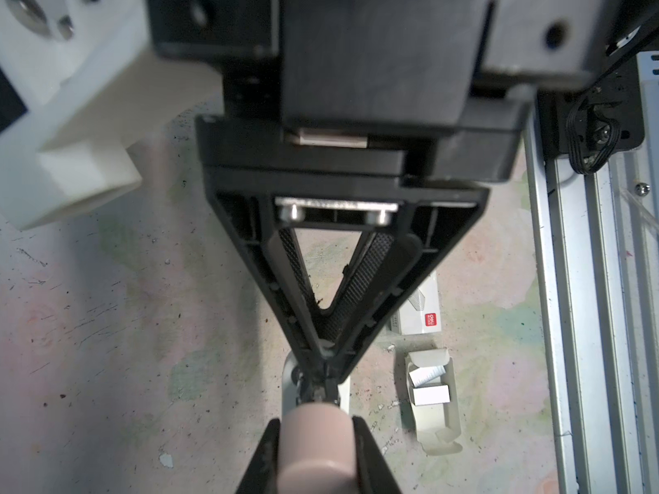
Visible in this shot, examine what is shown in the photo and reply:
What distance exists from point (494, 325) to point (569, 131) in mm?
149

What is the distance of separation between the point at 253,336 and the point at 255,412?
55mm

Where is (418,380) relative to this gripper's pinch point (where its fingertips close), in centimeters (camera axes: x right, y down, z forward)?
(7.3, 3.7, 11.9)

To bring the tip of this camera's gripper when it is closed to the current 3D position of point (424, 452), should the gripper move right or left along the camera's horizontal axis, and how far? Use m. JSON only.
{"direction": "right", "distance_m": 0.079}

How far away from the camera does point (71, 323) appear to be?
20.8 centimetres

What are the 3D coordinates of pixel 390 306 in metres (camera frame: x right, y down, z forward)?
(0.018, 0.017, 0.083)

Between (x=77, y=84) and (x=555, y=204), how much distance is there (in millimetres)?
293

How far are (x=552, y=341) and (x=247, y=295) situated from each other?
0.797ft

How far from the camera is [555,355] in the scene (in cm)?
22.2

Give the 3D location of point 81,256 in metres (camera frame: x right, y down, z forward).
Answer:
(-0.202, 0.007, 0.214)

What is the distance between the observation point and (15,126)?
68 millimetres

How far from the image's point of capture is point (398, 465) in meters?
0.207

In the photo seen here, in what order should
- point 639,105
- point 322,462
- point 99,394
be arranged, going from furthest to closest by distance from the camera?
point 639,105
point 99,394
point 322,462

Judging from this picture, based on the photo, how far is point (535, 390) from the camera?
0.718ft

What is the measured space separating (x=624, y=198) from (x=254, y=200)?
30.1 cm

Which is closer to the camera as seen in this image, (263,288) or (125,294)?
(263,288)

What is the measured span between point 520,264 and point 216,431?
270 mm

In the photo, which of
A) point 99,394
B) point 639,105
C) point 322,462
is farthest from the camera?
point 639,105

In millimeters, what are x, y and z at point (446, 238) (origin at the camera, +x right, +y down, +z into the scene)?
(29, -1, 72)

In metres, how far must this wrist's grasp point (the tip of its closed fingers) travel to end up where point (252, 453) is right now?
0.157

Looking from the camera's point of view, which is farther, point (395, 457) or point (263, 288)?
point (395, 457)

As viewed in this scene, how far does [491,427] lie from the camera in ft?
0.702

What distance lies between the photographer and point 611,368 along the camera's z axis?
22.4 centimetres

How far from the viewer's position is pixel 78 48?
70mm

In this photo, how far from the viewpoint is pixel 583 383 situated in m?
0.221

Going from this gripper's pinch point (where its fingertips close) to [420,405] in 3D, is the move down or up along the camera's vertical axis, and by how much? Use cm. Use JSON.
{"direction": "down", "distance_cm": 5.5}

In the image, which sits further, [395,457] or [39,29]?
[395,457]
